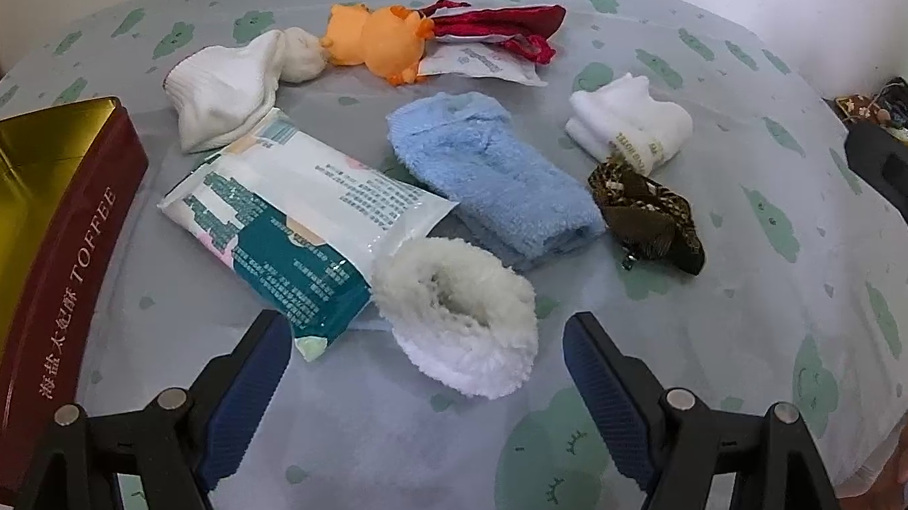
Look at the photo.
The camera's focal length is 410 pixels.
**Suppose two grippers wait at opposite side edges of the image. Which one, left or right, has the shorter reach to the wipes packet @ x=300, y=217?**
Left.

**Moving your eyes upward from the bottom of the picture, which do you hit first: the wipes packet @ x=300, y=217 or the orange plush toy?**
The wipes packet.

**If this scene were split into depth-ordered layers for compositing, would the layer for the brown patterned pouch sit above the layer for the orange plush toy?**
Yes.

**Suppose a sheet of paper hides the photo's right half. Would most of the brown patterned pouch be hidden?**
Yes.

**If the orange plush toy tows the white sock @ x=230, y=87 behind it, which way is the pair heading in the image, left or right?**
Right.

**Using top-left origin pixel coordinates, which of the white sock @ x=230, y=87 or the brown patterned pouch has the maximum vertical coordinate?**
The brown patterned pouch.

